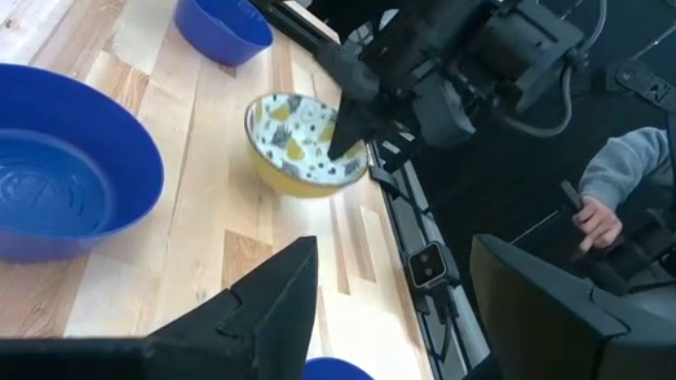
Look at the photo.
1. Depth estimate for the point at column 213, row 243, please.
It's roughly 0.338 metres from the lens.
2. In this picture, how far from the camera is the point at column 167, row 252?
Depth: 0.306 metres.
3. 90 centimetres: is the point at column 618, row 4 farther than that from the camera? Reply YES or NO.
YES
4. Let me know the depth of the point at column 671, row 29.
Approximately 1.941 metres.
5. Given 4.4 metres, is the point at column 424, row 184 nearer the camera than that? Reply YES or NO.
YES
